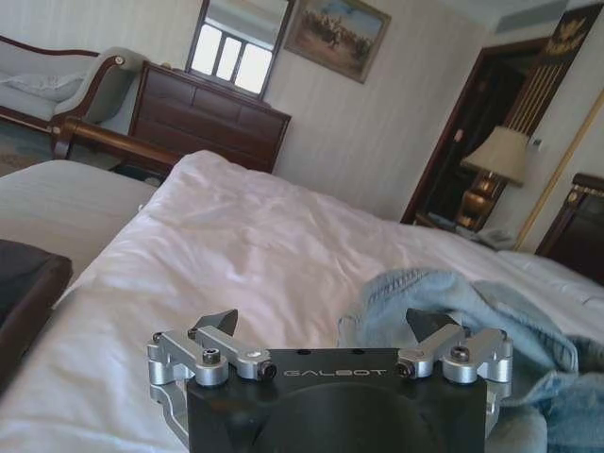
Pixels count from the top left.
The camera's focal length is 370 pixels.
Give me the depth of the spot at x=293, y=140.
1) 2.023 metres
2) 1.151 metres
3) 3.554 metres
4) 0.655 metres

3

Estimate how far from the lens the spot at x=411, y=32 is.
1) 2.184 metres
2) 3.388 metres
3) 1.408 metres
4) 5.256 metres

2

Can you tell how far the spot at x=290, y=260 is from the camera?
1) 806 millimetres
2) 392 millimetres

1

